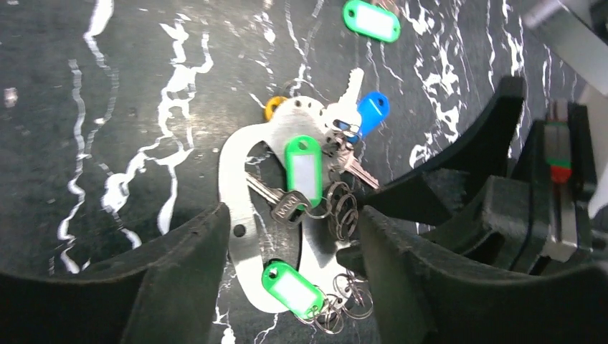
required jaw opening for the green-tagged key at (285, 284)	2 centimetres
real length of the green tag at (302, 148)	4 centimetres
